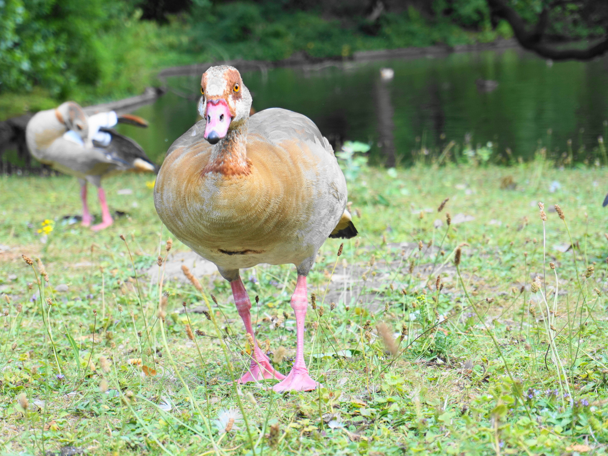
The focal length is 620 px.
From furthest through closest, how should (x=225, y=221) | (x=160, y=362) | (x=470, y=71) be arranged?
(x=470, y=71)
(x=160, y=362)
(x=225, y=221)

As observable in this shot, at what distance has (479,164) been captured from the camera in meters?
11.2

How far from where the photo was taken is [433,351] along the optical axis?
3.22 meters

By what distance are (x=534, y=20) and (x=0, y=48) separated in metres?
28.6

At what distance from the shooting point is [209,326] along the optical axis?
3.91 meters

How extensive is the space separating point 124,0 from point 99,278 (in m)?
17.3

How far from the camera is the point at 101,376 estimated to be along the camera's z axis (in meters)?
3.03

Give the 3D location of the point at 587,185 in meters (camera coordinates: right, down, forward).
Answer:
(3.62, -0.55, 7.99)

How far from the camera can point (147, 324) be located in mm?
3686

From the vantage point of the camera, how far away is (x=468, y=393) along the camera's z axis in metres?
2.73

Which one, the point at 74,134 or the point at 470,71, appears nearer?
the point at 74,134

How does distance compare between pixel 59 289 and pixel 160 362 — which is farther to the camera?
pixel 59 289

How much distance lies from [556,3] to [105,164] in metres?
8.74

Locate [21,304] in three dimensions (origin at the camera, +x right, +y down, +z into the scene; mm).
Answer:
(-1517, 409, 3266)

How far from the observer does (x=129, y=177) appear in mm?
11864

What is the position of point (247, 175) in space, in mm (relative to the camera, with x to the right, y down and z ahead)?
(-231, -217, 2521)

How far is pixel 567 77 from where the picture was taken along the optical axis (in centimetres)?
2347

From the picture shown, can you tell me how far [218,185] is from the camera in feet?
8.15

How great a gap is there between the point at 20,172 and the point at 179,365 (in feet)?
33.7

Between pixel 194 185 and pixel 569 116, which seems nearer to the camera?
pixel 194 185

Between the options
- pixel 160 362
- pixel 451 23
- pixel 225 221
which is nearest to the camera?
pixel 225 221

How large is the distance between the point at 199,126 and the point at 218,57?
39.4 metres

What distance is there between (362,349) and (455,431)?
91 cm
